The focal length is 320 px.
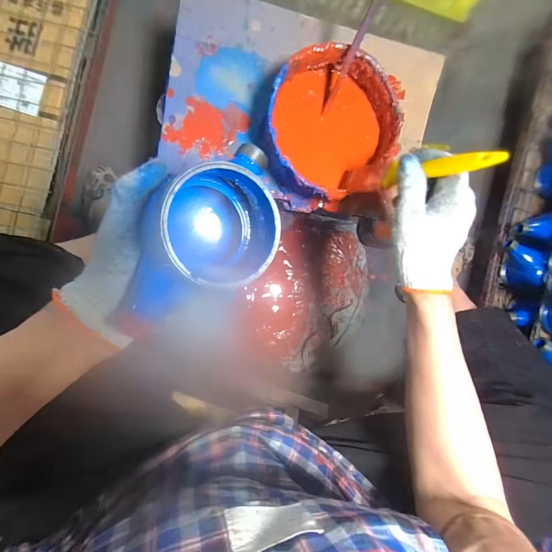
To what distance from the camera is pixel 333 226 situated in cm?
70.2

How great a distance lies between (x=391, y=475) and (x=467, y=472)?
0.158 meters

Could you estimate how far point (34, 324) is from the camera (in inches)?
9.11

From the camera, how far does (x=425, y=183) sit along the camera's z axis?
312 millimetres

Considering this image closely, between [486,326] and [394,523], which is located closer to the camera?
[394,523]

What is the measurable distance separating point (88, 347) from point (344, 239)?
563 millimetres

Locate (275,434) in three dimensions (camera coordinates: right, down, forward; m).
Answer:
(0.000, 0.177, 0.353)

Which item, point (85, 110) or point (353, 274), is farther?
point (353, 274)

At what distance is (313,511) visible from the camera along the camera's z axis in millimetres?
222

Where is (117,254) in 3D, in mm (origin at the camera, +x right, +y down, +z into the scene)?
(-109, -15, 218)

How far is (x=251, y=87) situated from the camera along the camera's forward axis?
1.453 ft

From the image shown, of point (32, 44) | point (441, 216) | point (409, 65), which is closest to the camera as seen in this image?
point (441, 216)

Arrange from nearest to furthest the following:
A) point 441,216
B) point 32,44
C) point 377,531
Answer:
point 377,531
point 441,216
point 32,44

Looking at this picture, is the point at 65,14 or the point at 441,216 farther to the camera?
the point at 65,14

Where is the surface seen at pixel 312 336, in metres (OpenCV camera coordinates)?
(0.081, 0.134, 0.700)

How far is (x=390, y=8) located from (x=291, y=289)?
700 millimetres

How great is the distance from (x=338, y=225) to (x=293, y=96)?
11.66 inches

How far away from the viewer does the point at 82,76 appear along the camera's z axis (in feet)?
1.774

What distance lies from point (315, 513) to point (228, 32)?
54.3 cm

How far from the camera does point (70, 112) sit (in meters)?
0.536

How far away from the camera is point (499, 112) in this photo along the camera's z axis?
77.1 cm

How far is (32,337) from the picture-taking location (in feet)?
0.751

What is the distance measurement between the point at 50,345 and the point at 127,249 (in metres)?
0.093
